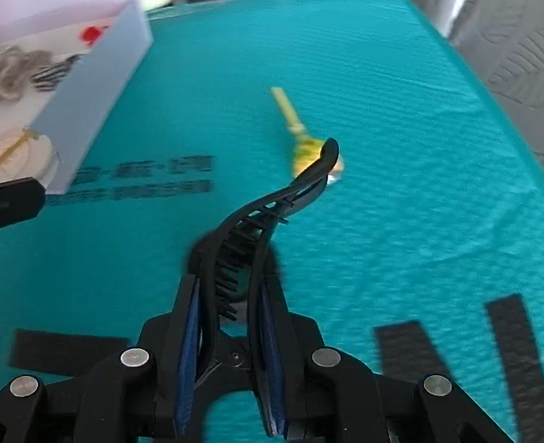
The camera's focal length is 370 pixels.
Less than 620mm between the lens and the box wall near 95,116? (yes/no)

yes

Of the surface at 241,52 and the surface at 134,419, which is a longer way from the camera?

The surface at 241,52 is farther.

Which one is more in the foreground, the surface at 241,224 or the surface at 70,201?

the surface at 241,224

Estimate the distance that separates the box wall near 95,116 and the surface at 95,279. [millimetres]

139mm or so.

